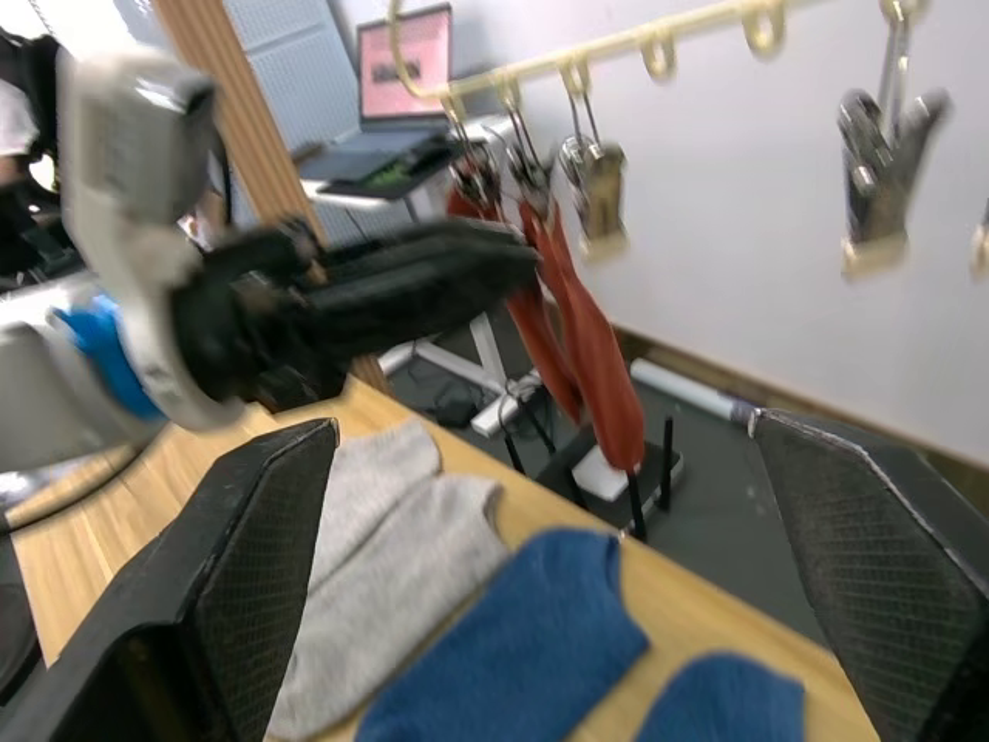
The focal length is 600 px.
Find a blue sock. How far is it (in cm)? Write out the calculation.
Location: (722, 699)
Edge pixels: (660, 697), (802, 697)
Apparent size = 802 − 660 = 142 px
Real size ≈ 5.9 cm
Depth = focal length × real size / apparent size = 600 × 5.9 / 142 = 24.9 cm
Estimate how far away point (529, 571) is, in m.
0.344
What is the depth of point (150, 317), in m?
0.179
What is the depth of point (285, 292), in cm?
17.9
